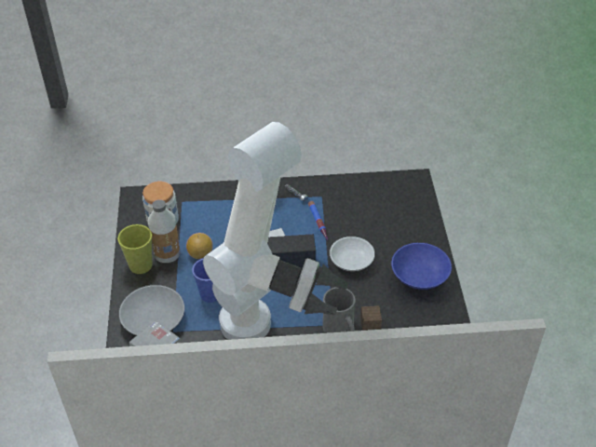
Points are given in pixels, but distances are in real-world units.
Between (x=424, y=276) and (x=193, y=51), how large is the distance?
6.756ft

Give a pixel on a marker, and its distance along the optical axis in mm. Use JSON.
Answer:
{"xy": [318, 218], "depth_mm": 2217}

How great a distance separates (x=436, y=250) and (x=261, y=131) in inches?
29.22

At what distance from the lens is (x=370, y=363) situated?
60.89 inches

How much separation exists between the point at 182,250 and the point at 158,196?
14.3 centimetres

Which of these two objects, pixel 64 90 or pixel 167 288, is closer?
pixel 167 288

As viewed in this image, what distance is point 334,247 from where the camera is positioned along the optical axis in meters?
2.143

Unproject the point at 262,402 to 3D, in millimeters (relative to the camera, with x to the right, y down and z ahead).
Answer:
(-66, 330, 1610)

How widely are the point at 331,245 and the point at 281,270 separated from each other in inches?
23.04

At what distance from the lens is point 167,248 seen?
2101mm

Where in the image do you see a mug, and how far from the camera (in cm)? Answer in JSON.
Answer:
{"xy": [340, 318], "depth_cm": 192.0}

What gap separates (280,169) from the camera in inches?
59.95

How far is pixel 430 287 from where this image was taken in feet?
6.665

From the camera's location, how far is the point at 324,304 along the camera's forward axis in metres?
1.655

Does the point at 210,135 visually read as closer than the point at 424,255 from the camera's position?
No

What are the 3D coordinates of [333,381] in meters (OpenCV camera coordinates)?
(0.065, 0.285, 1.578)

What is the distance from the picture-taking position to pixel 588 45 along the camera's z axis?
3813 mm

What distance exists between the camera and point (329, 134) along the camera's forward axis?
3.411m

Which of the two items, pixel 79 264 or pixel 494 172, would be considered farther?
pixel 494 172
